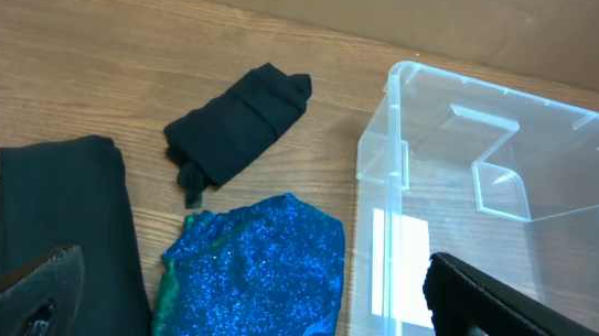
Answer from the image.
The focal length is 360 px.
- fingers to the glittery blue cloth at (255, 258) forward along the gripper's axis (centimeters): 18.1
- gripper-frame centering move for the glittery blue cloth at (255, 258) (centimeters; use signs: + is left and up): (-0.2, -17.6)
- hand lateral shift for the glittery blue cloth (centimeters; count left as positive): -0.2
